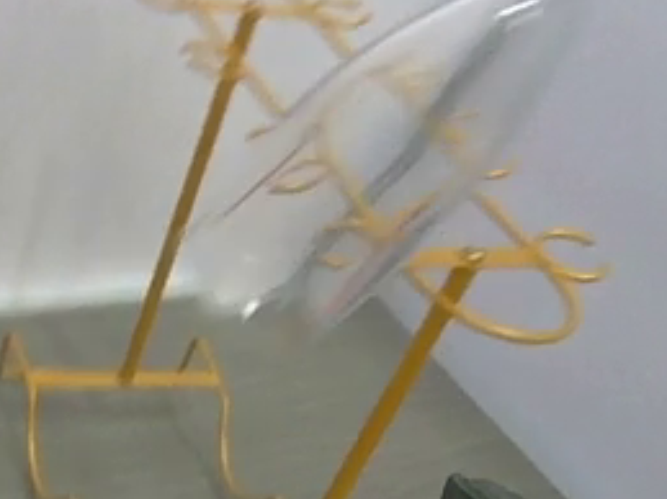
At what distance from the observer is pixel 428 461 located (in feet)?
3.079

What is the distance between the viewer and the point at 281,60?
926mm

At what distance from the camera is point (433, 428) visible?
3.234ft

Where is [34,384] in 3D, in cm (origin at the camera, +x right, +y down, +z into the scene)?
(-22.1, 9.9, 79.4)

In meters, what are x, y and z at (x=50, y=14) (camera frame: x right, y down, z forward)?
(-0.195, -0.161, 0.757)

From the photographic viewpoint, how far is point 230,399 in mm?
894

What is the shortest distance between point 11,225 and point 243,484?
0.887 ft

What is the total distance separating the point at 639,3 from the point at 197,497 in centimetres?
52.7

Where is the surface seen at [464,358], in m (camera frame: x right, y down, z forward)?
(0.119, 0.105, 1.084)

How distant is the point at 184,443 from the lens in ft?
2.709

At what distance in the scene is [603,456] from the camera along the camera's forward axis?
99.1 centimetres

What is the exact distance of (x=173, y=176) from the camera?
93.2 centimetres

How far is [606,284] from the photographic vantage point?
0.984 meters

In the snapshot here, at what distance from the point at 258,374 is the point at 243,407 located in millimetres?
51

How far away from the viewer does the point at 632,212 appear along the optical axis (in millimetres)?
969
